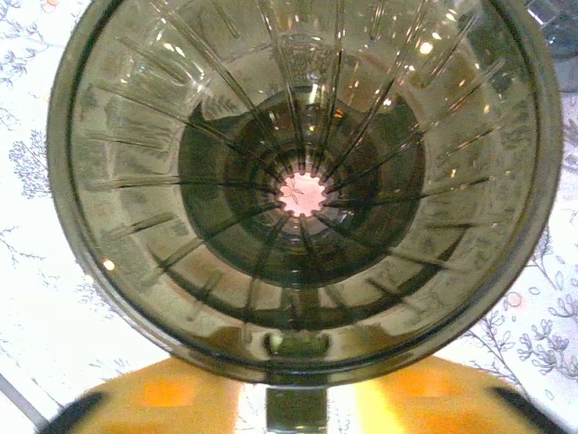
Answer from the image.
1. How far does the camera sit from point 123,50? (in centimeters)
8.8
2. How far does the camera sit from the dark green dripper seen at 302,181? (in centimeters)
20.3
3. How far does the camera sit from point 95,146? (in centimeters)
8.3
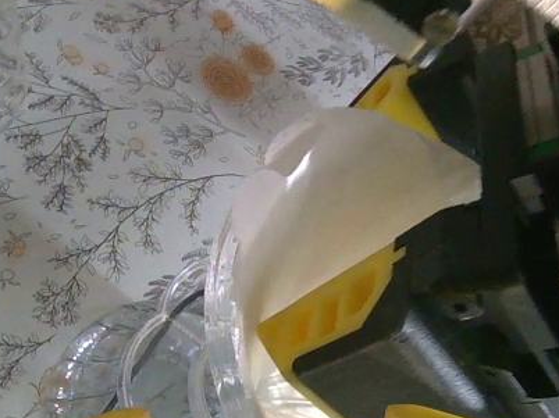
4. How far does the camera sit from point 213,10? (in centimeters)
41.2
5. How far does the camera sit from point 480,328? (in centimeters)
11.1
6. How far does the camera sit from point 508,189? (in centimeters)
10.1
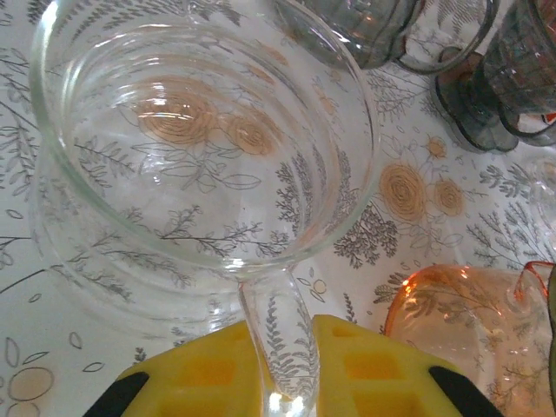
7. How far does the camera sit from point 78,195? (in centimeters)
13.8
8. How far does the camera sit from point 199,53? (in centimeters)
18.4
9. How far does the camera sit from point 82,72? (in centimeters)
15.2
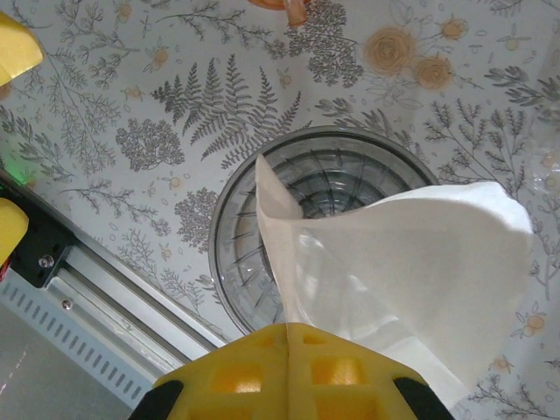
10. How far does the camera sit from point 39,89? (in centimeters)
35.1
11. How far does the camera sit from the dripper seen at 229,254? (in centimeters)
15.7
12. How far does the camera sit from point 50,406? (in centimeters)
38.3
